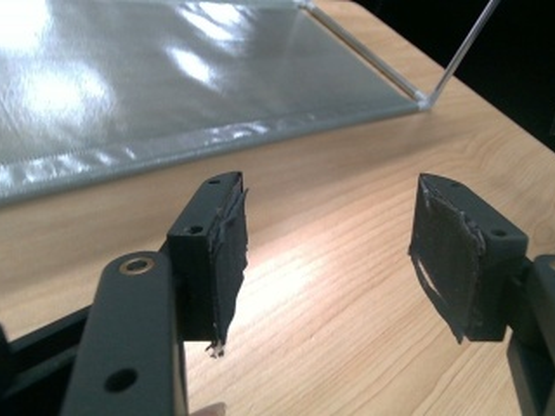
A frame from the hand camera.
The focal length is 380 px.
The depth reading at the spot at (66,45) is 32 centimeters.
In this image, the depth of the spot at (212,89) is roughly 35 centimeters.
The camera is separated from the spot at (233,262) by 9 centimeters.
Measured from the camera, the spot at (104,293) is 7 centimeters away.
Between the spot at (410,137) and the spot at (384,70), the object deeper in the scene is the spot at (384,70).
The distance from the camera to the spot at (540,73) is 83 centimeters.
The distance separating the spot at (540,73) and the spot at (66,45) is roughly 95 centimeters.
